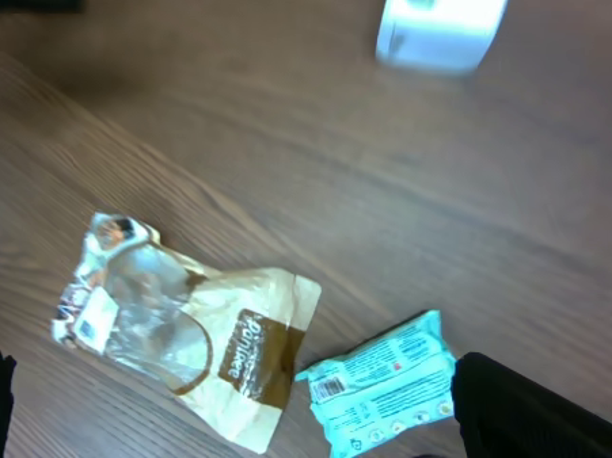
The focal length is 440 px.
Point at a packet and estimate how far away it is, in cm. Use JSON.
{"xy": [380, 388], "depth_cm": 35.3}
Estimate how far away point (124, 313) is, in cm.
38.3
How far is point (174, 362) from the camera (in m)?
0.39
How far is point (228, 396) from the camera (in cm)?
38.3
